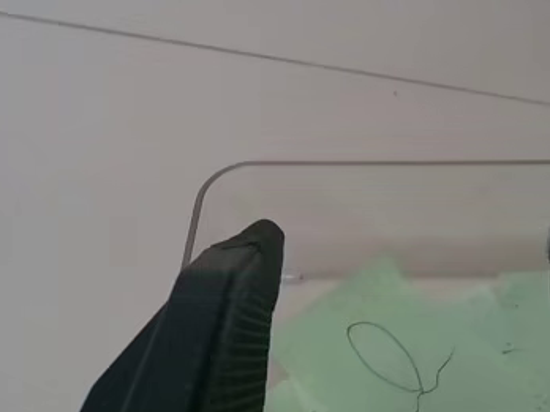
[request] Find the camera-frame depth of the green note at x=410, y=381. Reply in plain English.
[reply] In this image, the depth of the green note at x=410, y=381 is roughly 7.1 in.
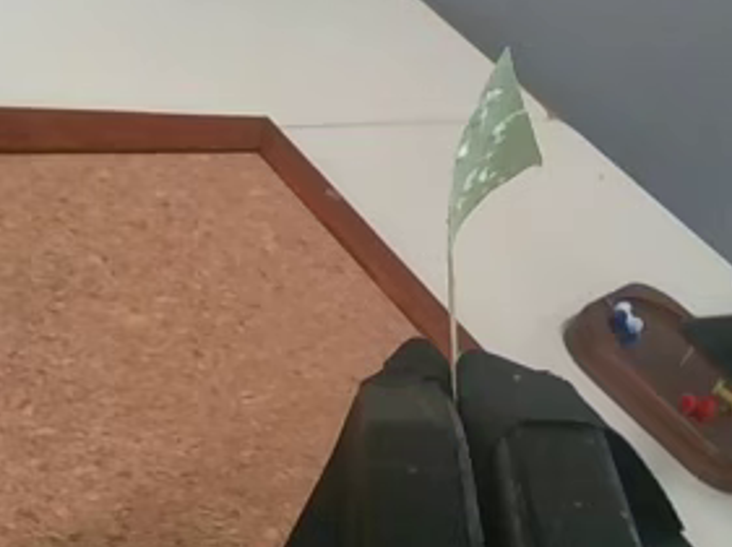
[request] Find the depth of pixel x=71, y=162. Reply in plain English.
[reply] In this image, the depth of pixel x=71, y=162 is roughly 11.1 in.
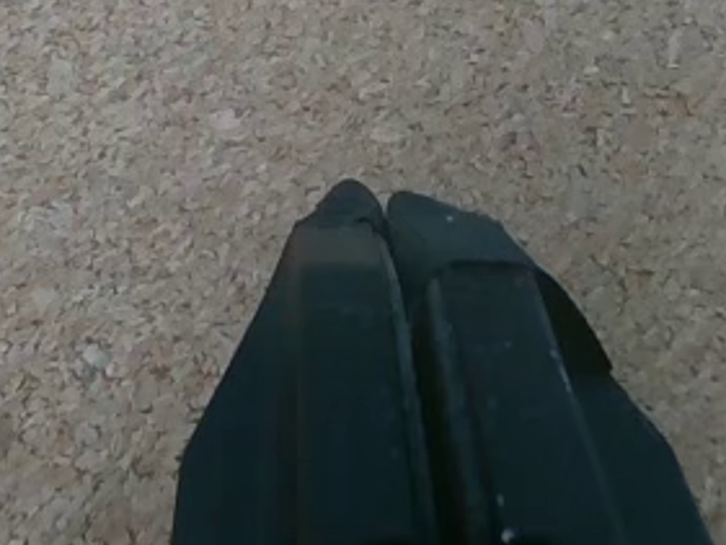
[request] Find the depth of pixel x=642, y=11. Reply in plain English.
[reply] In this image, the depth of pixel x=642, y=11 is roughly 5.1 in.
